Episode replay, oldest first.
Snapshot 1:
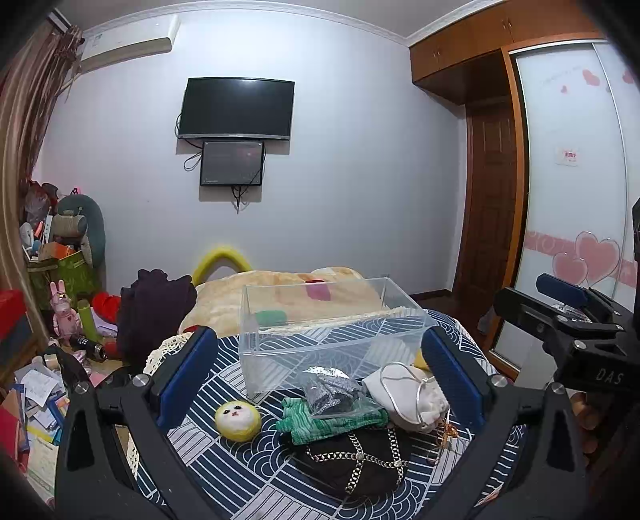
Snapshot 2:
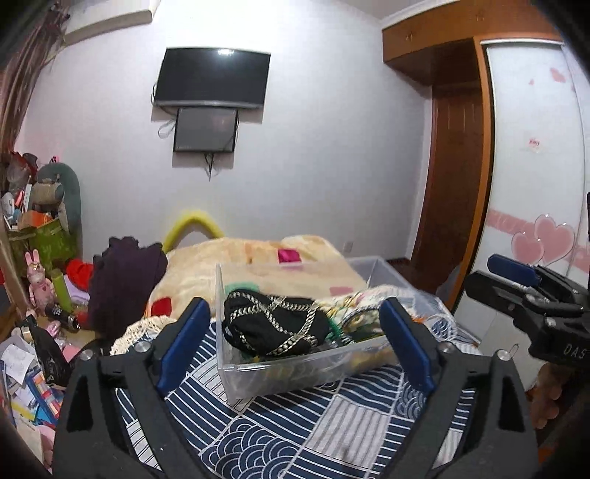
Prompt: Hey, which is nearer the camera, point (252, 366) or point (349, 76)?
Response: point (252, 366)

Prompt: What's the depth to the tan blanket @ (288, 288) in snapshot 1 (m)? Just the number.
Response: 0.39

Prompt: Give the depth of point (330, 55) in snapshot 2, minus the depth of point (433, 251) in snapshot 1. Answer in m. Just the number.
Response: -0.82

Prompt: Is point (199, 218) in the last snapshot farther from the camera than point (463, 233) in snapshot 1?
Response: no

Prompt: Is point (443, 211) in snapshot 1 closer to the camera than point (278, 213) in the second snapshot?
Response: no

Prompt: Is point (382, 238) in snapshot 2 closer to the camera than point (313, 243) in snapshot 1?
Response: no

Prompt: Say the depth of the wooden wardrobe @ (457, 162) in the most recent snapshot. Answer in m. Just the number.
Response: 1.61

